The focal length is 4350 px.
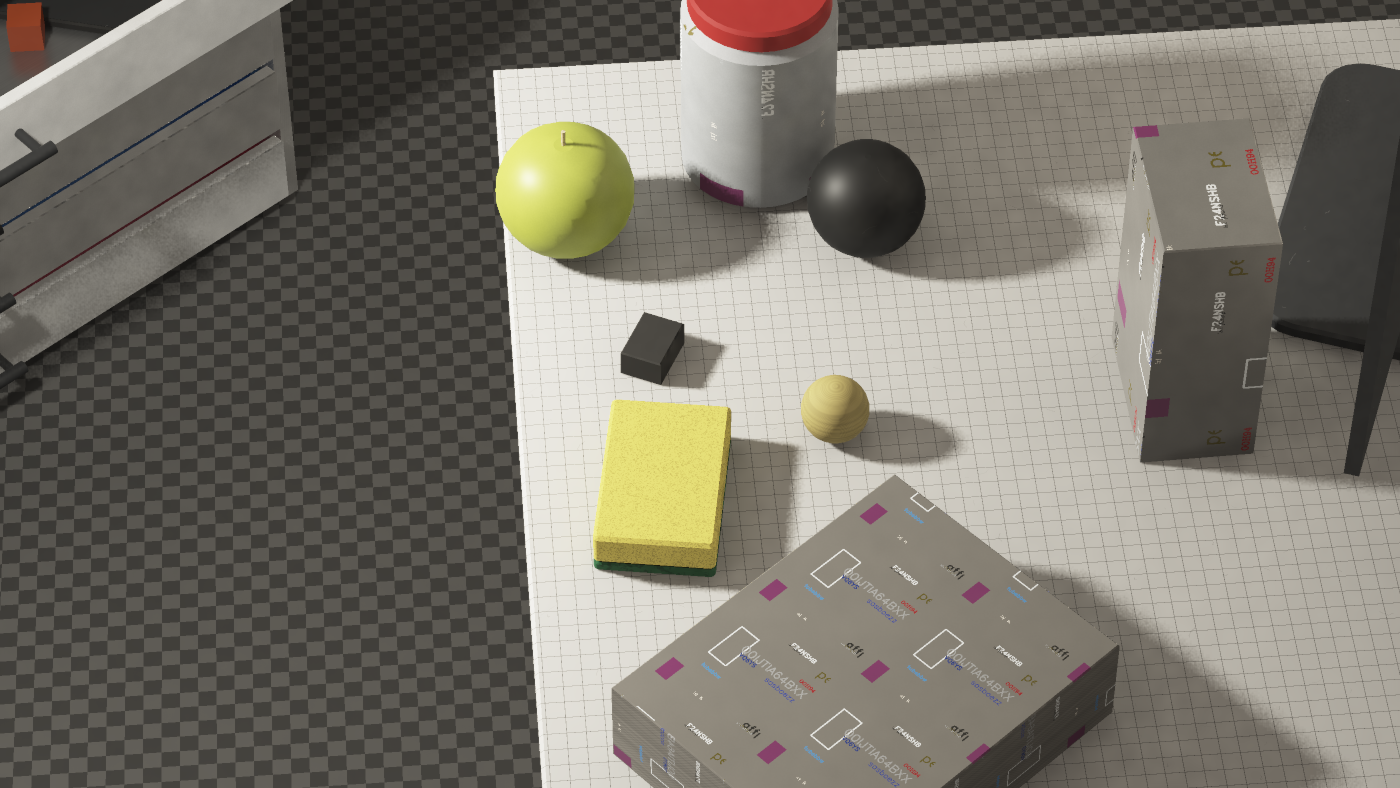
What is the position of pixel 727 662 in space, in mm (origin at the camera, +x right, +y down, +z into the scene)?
(14, 135, 2192)

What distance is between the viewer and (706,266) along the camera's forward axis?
245.2 cm

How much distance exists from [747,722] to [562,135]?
0.40 m

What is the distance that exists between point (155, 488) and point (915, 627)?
4.763 ft

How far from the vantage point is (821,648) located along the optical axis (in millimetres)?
2197

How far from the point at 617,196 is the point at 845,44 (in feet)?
4.92

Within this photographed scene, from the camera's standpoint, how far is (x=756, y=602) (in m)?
2.22

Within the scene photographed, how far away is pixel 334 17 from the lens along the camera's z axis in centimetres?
391.8

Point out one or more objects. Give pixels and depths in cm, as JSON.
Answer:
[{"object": "box", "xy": [1195, 289], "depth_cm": 225.3}, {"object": "block", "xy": [652, 348], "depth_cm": 238.7}]

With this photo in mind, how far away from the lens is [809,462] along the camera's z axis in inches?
92.69

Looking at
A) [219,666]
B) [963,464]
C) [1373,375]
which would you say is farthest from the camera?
[219,666]

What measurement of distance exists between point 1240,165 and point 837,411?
0.25 metres

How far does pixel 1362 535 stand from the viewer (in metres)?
2.32

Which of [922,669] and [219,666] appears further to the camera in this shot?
[219,666]

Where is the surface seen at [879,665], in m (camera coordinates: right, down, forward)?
(0.090, 0.137, 2.190)

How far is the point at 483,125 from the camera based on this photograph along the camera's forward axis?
3826 millimetres

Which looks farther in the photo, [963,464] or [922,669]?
[963,464]

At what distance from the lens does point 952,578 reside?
2228mm
